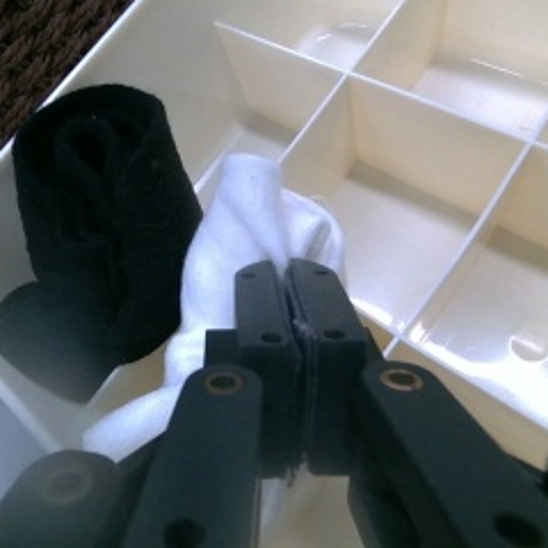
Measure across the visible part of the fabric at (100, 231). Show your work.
Actual size ≈ 9.1 cm
Edge pixels: (81, 401), (117, 85)
Size in pixels = √((117 - 81)² + (401 - 85)²) = 318 px
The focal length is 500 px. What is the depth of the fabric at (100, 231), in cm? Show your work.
Depth = focal length × actual size / size in pixels = 500 × 9.1 / 318 = 14.3 cm
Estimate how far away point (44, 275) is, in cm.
15.0
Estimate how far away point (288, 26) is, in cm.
21.0
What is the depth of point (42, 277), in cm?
15.4
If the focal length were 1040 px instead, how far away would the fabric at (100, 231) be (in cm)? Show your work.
Depth = focal length × actual size / size in pixels = 1040 × 9.1 / 318 = 29.8 cm
